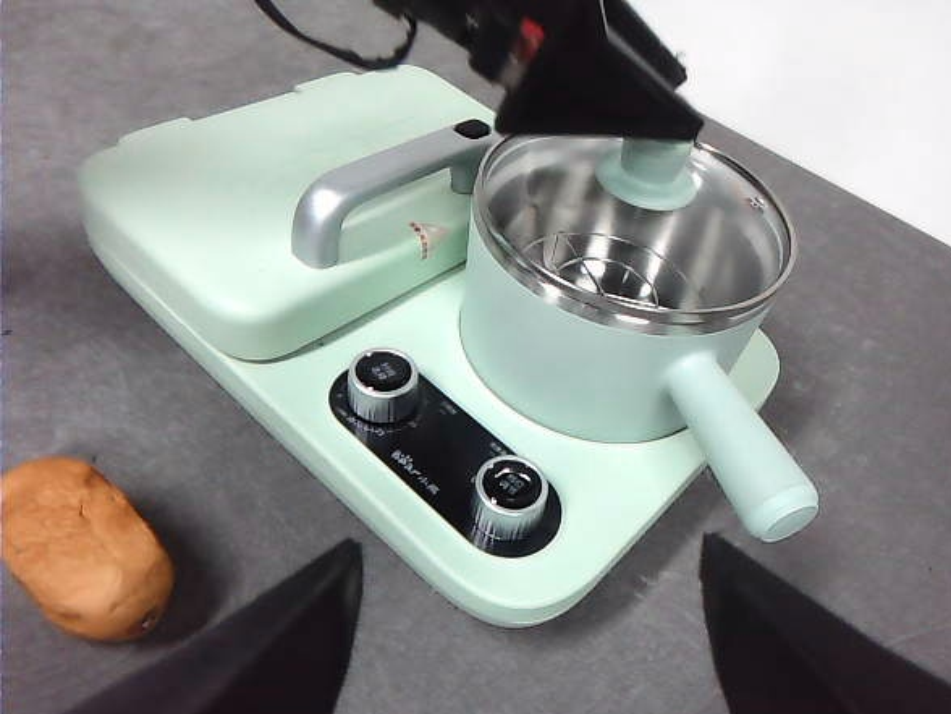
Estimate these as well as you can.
What lateral correction lines the TCP up with the mint-green appliance at <332, 335>? -> left 4.1 inches
What's the left-right separation from the fingertips to the potato? -> left 6.9 inches
How far ahead of the fingertips, along the gripper's axis, is the mint-green appliance at <332, 335>? -> 10.4 inches
